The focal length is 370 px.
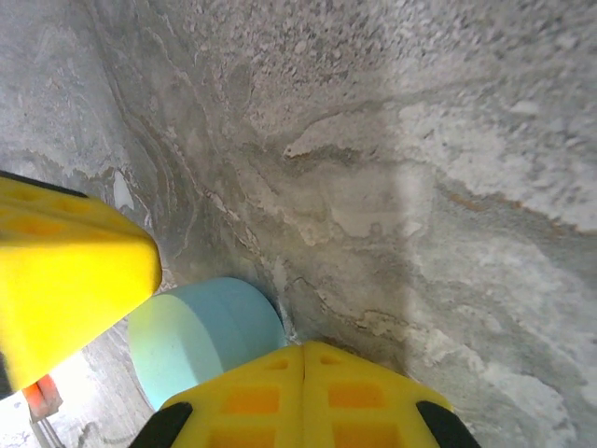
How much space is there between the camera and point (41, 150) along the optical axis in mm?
253

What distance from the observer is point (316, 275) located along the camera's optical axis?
0.297ft

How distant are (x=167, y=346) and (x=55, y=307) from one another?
0.029 meters

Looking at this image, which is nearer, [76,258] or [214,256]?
[76,258]

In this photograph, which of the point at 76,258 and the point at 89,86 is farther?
the point at 89,86

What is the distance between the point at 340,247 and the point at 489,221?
33mm

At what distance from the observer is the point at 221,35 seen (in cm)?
9.9

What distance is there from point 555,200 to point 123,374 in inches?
9.23

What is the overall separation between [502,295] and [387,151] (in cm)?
3.3

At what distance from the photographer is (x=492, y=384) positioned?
0.065 metres

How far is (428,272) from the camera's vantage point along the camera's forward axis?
0.229 ft

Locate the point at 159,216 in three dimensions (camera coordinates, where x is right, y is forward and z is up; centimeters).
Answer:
(-5.5, 14.4, 0.3)

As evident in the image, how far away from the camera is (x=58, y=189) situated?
115 millimetres

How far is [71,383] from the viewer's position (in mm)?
328

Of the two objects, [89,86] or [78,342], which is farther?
[89,86]

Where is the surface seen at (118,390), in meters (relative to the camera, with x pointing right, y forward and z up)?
(-0.114, 0.227, -0.104)

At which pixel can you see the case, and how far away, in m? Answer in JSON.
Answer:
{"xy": [201, 331], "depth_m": 0.088}

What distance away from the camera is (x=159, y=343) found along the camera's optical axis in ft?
0.330
